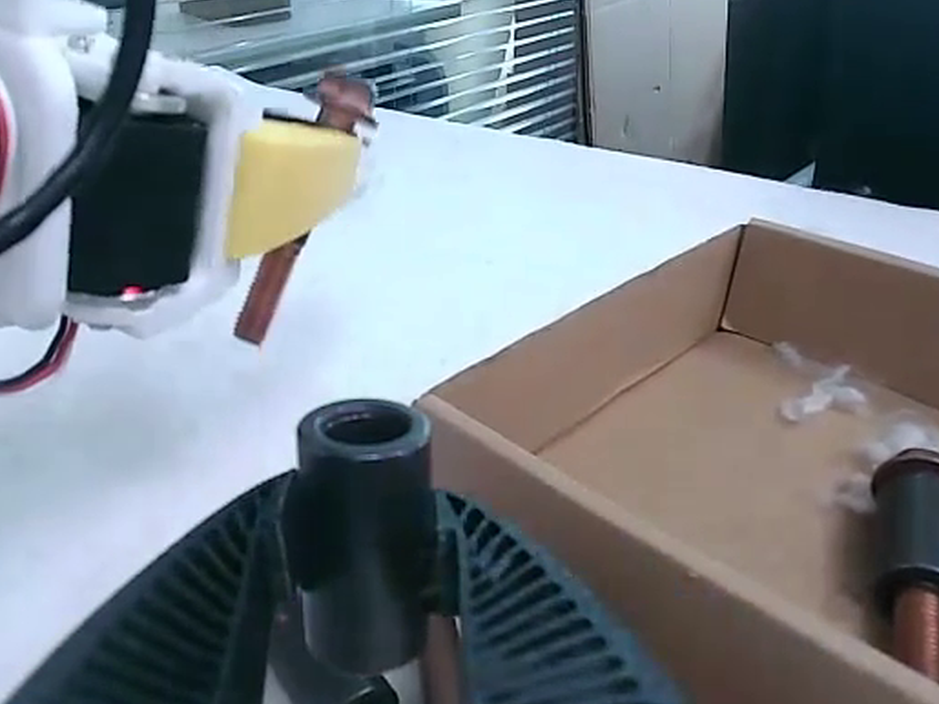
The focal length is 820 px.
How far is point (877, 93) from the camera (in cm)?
54.7
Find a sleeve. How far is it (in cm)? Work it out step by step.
Position in the image: (361, 517)
Edge pixels: (281, 541), (438, 536)
Apparent size = √((438 - 281)² + (541 - 536)²) = 157 px
True size ≈ 2.2 cm
Depth = focal length · true size / apparent size = 820 · 2.2 / 157 = 11.5 cm
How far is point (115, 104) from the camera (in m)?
0.112
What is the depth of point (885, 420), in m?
0.237
